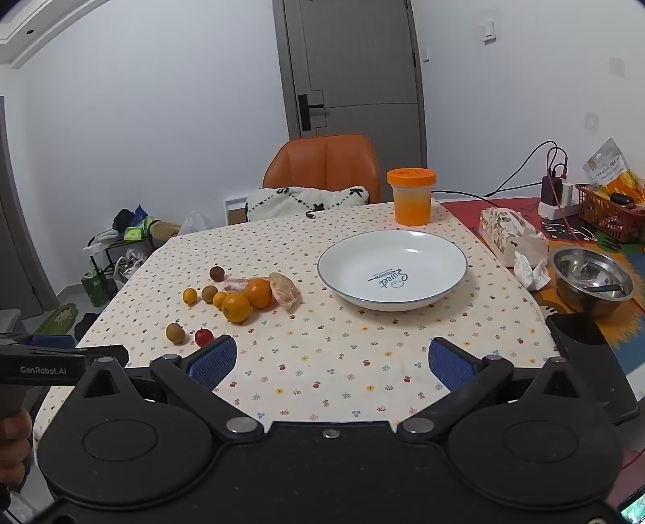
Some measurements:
<question>How much distance separates the camera from the spot at (279, 64)?</question>
<answer>Roughly 151.5 cm</answer>
<question>how much further back is the orange-lidded cup at (410, 196) compared to the empty white plate at (342, 266)</question>
<answer>Roughly 12.4 cm</answer>
<question>Q: distance between the tissue pack at (509, 238) and the empty white plate at (342, 266)?</question>
<answer>Roughly 25.9 cm</answer>
<question>Of the two, the tissue pack at (509, 238) and the spot at (221, 142), which is closest to the camera?</question>
<answer>The tissue pack at (509, 238)</answer>
